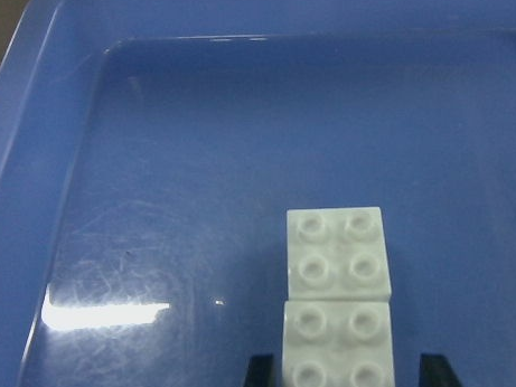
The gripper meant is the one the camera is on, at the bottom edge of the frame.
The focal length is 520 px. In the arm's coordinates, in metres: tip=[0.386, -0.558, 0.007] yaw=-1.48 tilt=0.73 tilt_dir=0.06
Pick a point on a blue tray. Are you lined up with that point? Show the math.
Blue tray: pixel (178, 100)
Spot straight below the gripper: (347, 385)
Offset right in the picture ≈ -0.068 m
Offset up in the picture ≈ 0.126 m
Picture right, in the arm's axes = (cos(yaw), sin(yaw)) = (cos(-1.48), sin(-1.48)) = (0.091, -0.996)
Picture up, in the arm's axes = (-sin(yaw), cos(yaw)) = (0.996, 0.091)
Move = offset right * picture right + offset up * picture up = -0.068 * (0.091, -0.996) + 0.126 * (0.996, 0.091) = (0.119, 0.079) m
New position = tip + move = (0.386, -0.558) + (0.119, 0.079) = (0.505, -0.479) m
Length of the move = sqrt(0.119^2 + 0.079^2) = 0.143 m
Lined up (within 0.02 m)? 0.143 >= 0.02, so no
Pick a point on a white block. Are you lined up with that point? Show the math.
White block: pixel (337, 262)
Spot straight below the gripper: (347, 385)
Offset right in the picture ≈ -0.002 m
Offset up in the picture ≈ 0.033 m
Picture right, in the arm's axes = (cos(yaw), sin(yaw)) = (cos(-1.48), sin(-1.48)) = (0.091, -0.996)
Picture up, in the arm's axes = (-sin(yaw), cos(yaw)) = (0.996, 0.091)
Move = offset right * picture right + offset up * picture up = -0.002 * (0.091, -0.996) + 0.033 * (0.996, 0.091) = (0.033, 0.005) m
New position = tip + move = (0.386, -0.558) + (0.033, 0.005) = (0.419, -0.553) m
Length of the move = sqrt(0.033^2 + 0.005^2) = 0.033 m
Lined up (within 0.02 m)? 0.033 >= 0.02, so no
